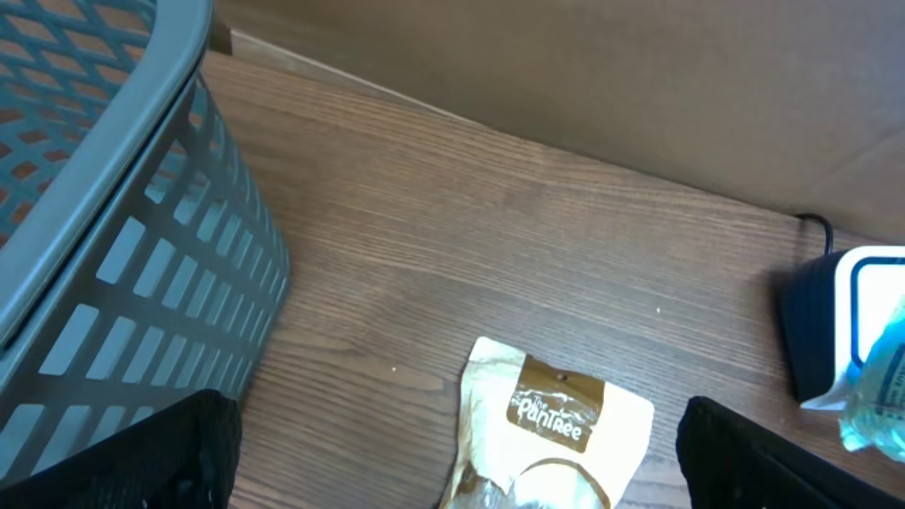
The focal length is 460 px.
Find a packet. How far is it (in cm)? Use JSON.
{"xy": [555, 426], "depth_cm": 36.0}
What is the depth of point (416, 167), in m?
0.46
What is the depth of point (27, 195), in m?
0.38
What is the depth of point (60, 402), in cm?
16.5
